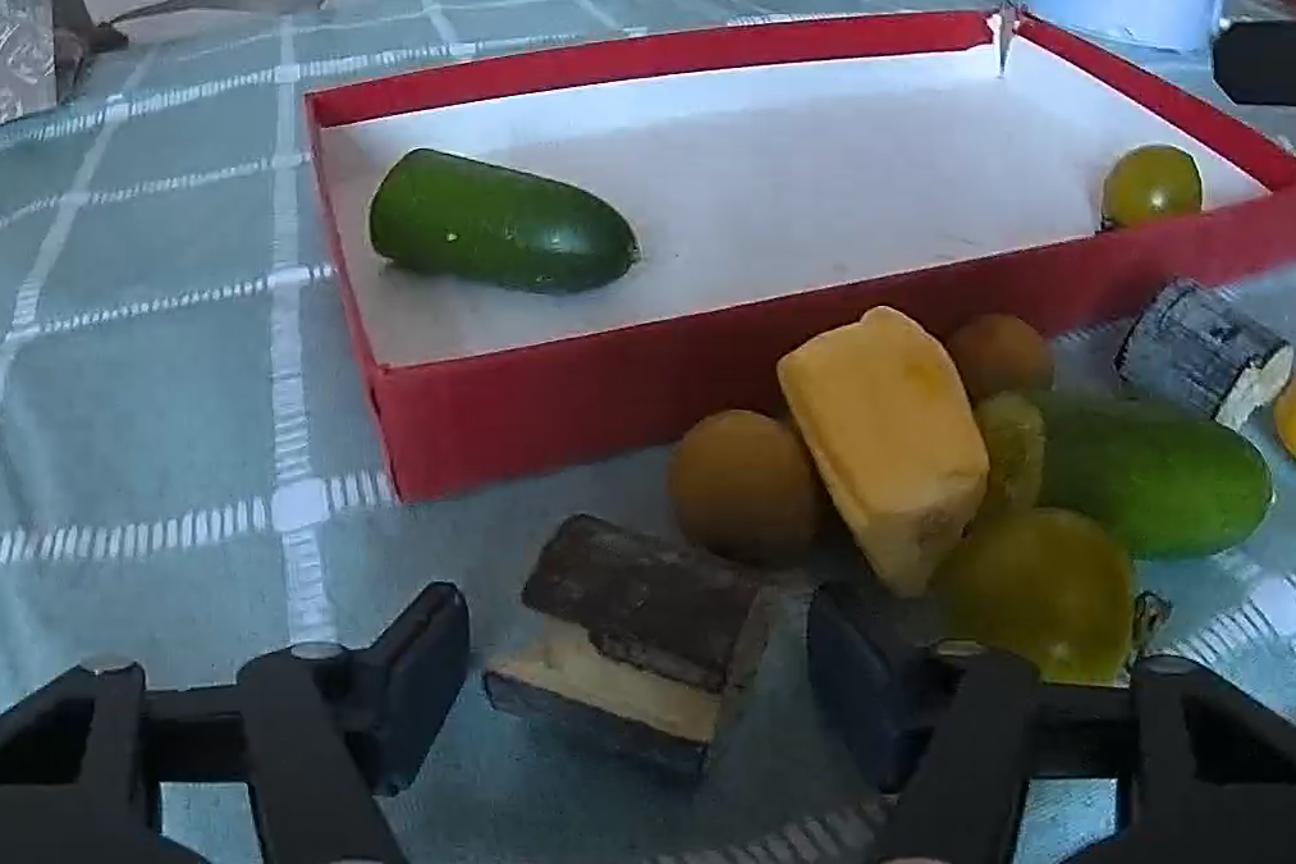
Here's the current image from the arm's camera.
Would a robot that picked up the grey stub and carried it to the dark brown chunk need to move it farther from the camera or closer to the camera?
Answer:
closer
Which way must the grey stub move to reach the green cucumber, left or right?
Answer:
left
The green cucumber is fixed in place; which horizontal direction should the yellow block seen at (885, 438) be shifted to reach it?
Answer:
left
